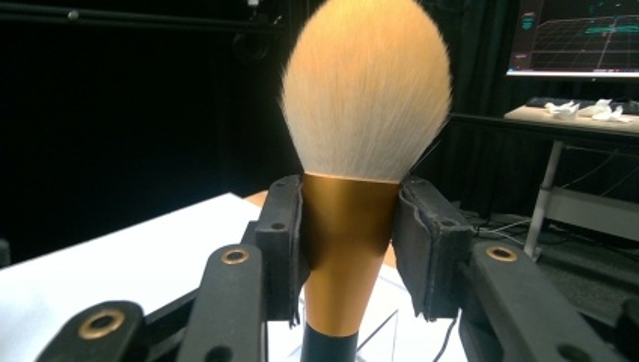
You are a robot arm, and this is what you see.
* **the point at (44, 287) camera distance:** 39 centimetres
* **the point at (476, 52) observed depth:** 178 centimetres
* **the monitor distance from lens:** 123 centimetres
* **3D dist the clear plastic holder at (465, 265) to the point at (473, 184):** not in this picture
